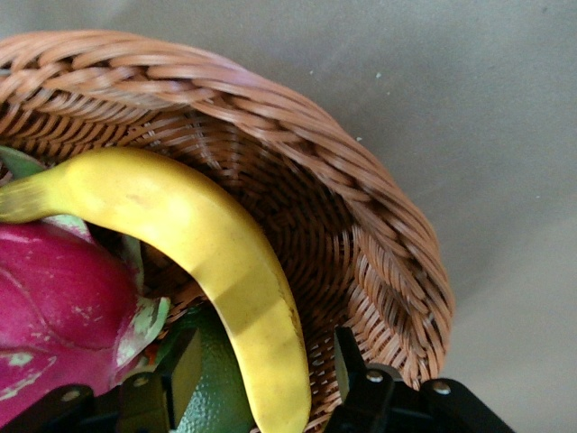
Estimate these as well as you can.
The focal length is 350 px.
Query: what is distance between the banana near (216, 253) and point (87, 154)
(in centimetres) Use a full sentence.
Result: The distance from the banana near (216, 253) to point (87, 154) is 6.4 centimetres.
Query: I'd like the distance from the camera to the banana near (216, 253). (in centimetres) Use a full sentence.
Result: The z-distance from the camera to the banana near (216, 253) is 14.6 centimetres.
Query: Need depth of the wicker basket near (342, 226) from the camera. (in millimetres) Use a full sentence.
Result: Measured from the camera, the wicker basket near (342, 226) is 181 millimetres away.
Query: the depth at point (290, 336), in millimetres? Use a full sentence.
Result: Point (290, 336) sits 165 millimetres from the camera.
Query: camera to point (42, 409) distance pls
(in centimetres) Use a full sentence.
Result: Point (42, 409) appears at a camera distance of 9.9 centimetres.
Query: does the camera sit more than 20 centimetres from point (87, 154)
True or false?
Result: false
